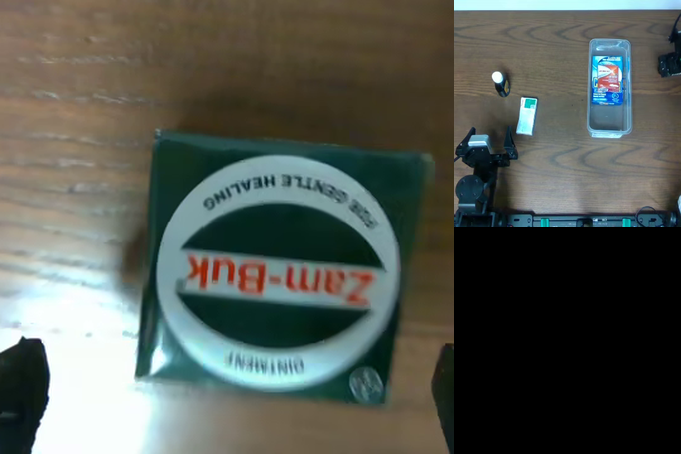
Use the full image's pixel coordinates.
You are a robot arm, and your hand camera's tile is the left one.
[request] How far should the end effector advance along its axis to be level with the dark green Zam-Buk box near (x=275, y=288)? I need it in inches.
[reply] Estimated 0.3 inches.
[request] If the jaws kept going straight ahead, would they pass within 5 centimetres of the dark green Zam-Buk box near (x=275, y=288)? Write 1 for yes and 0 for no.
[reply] 1
